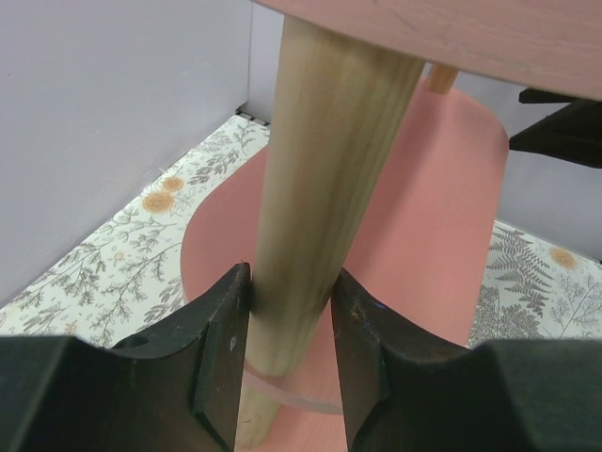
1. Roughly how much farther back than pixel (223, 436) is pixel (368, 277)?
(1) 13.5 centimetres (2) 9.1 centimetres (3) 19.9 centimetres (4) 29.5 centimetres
(1)
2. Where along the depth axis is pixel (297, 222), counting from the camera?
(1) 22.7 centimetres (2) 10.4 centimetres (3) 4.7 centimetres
(2)
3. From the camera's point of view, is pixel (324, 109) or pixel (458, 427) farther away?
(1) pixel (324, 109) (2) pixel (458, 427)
(1)
